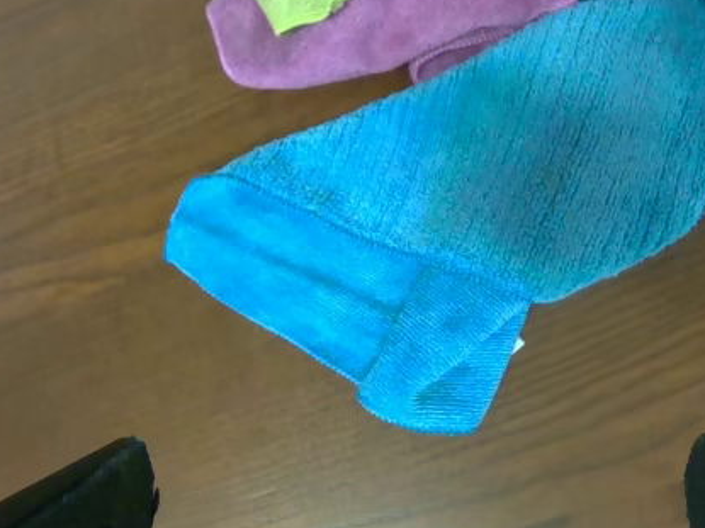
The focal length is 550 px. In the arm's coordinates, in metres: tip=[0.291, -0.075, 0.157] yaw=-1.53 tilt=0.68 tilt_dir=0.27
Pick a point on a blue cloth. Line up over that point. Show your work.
Blue cloth: pixel (384, 235)
Spot straight below the gripper: (480, 434)
Offset right in the picture ≈ -0.044 m
Offset up in the picture ≈ 0.095 m
Picture right, in the arm's axes = (cos(yaw), sin(yaw)) = (cos(-1.53), sin(-1.53)) = (0.041, -0.999)
Picture up, in the arm's axes = (-sin(yaw), cos(yaw)) = (0.999, 0.041)
Move = offset right · picture right + offset up · picture up = -0.044 · (0.041, -0.999) + 0.095 · (0.999, 0.041) = (0.093, 0.048) m
Target = tip + move = (0.291, -0.075) + (0.093, 0.048) = (0.384, -0.027) m
Length of the move = √(0.093² + 0.048²) = 0.105 m
Lined up to begin with (within 0.02 m)? 0.105 ≥ 0.02, so no
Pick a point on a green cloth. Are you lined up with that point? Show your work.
Green cloth: pixel (293, 5)
Spot straight below the gripper: (480, 434)
Offset right in the picture ≈ -0.083 m
Offset up in the picture ≈ 0.204 m
Picture right, in the arm's axes = (cos(yaw), sin(yaw)) = (cos(-1.53), sin(-1.53)) = (0.041, -0.999)
Picture up, in the arm's axes = (-sin(yaw), cos(yaw)) = (0.999, 0.041)
Move = offset right · picture right + offset up · picture up = -0.083 · (0.041, -0.999) + 0.204 · (0.999, 0.041) = (0.200, 0.091) m
Target = tip + move = (0.291, -0.075) + (0.200, 0.091) = (0.491, 0.016) m
Length of the move = √(0.200² + 0.091²) = 0.220 m
Lined up (within 0.02 m)? 0.220 ≥ 0.02, so no
